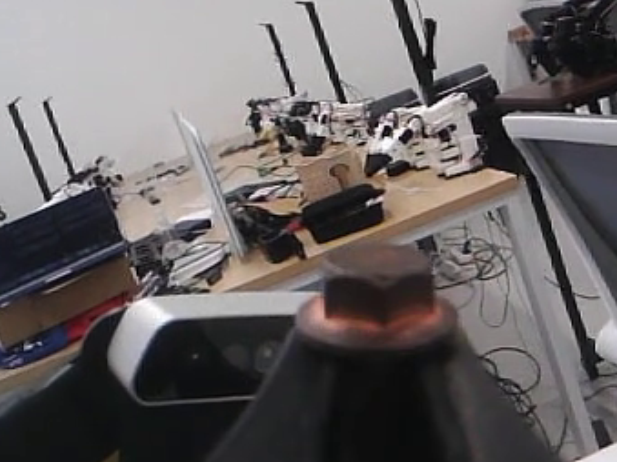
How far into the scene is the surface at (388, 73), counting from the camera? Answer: Around 5.25 m.
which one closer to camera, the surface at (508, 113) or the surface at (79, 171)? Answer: The surface at (508, 113).
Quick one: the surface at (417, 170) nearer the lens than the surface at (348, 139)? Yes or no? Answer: Yes.
